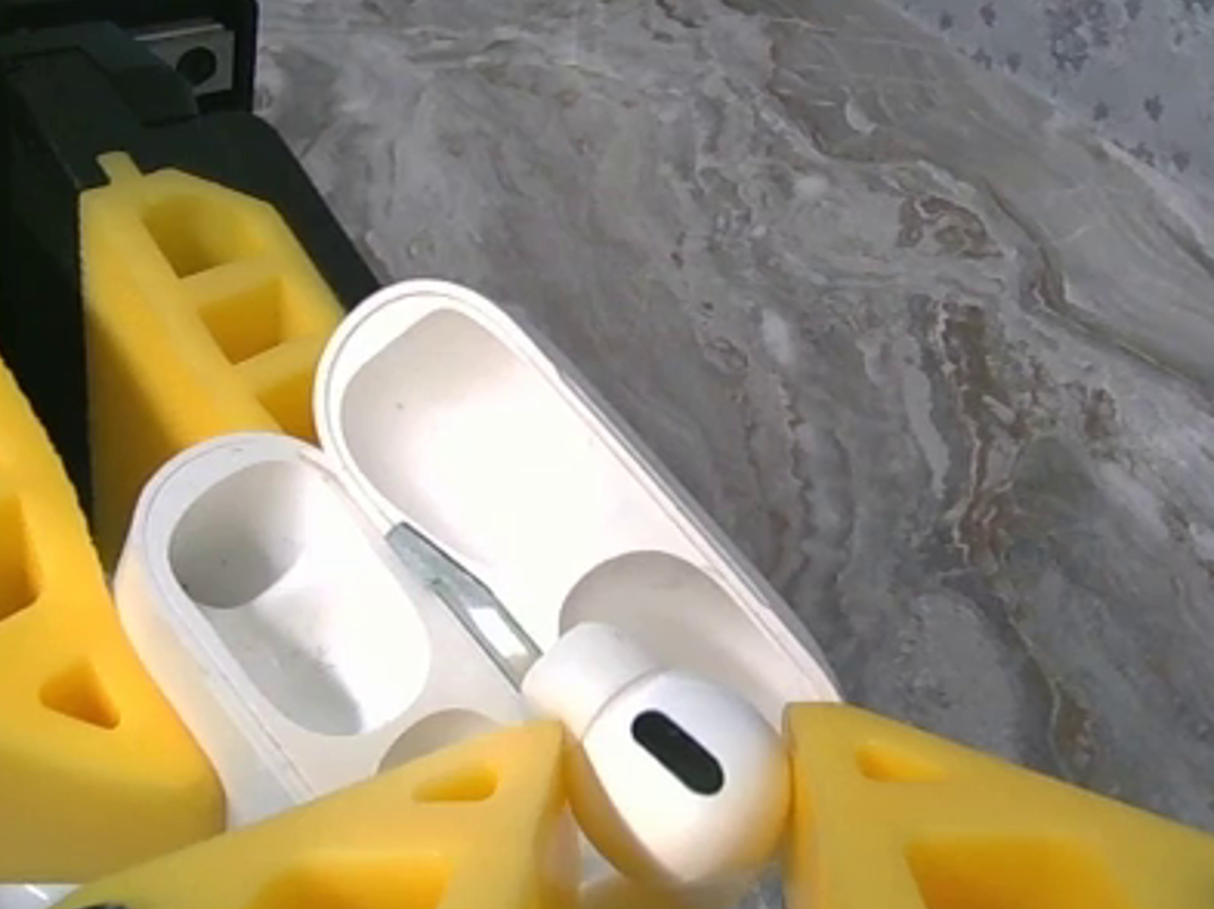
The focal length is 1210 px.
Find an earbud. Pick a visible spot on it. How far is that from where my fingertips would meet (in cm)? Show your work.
Where the fingertips would meet: pixel (676, 769), depth ≈ 9.4 cm
Earbud: pixel (681, 774), depth ≈ 8.2 cm
Forward = object depth − fingertip depth = 8.2 − 9.4 = -1.2 cm
Right of the fingertips ≈ 0.0 cm
Down from the fingertips ≈ -0.4 cm
Straight-line distance = √(forward² + right² + down²) = √((-1.2)² + 0.0² + (-0.4)²) = 1.3 cm
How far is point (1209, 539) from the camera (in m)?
0.458
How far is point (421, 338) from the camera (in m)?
0.109
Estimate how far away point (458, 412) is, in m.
0.112
